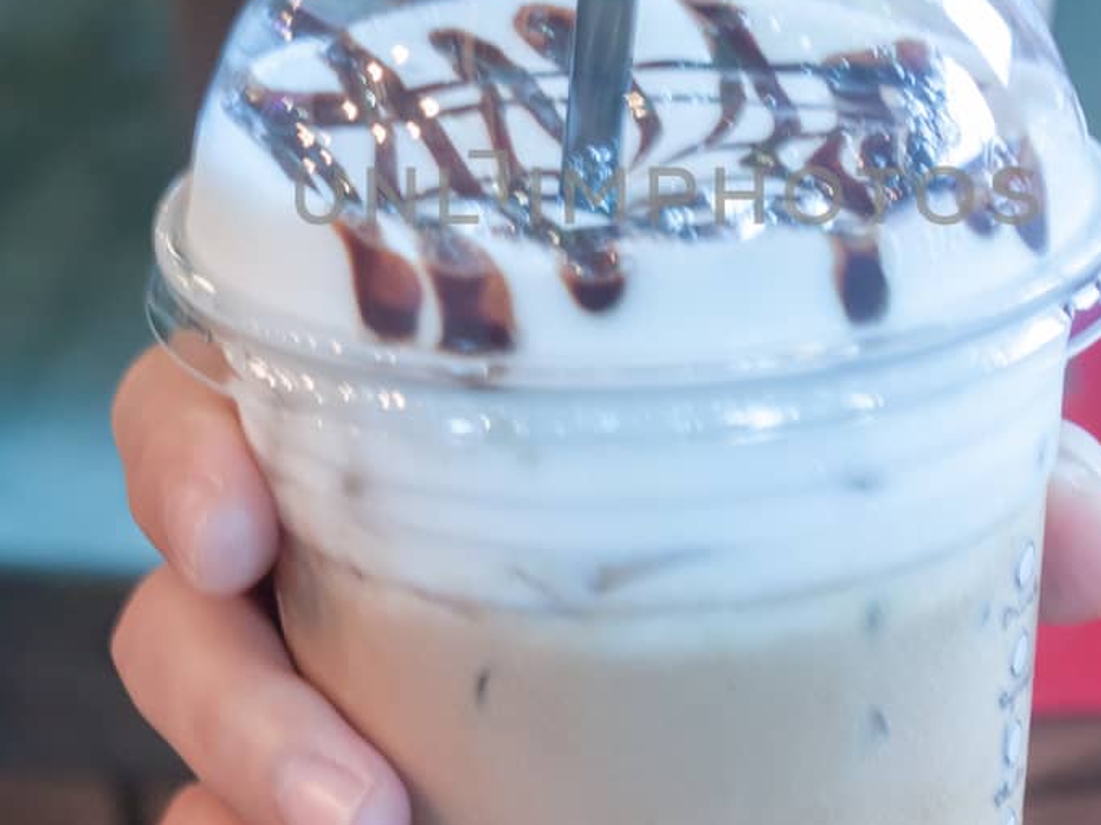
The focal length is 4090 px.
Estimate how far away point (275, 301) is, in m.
0.41
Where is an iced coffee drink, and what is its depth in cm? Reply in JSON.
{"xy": [662, 556], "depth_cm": 40.3}
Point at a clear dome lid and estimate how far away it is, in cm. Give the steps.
Position in the image: (735, 144)
Edge pixels: (200, 129), (1084, 121)
Size in the image = √((1084 − 200)² + (129 − 121)²) = 884 px
Real size ≈ 9.0 cm
Depth = focal length × real size ÷ size in the image = 4090 × 9.0 ÷ 884 = 41.6 cm
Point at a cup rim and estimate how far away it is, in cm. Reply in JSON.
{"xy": [861, 359], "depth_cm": 40.0}
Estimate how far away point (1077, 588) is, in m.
0.47
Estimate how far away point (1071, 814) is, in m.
0.57
